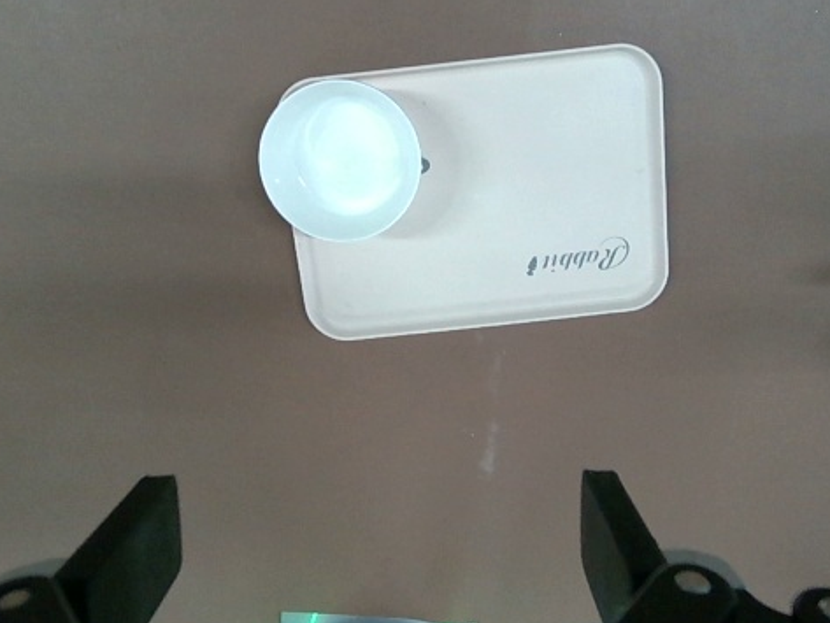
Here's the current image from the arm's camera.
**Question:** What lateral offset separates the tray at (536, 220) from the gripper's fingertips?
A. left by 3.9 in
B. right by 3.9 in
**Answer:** B

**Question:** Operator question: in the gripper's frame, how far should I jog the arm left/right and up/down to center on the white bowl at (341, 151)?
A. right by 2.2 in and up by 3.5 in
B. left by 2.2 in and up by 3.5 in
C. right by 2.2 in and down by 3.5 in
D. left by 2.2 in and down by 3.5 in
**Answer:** B

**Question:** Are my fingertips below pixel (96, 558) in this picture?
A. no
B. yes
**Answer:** A

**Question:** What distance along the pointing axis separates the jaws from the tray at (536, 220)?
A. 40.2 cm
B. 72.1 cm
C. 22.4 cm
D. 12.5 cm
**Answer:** A

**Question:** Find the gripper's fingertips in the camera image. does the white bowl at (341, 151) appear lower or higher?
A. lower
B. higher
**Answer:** B

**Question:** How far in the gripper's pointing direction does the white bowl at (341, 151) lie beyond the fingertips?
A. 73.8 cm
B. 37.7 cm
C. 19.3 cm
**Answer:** B

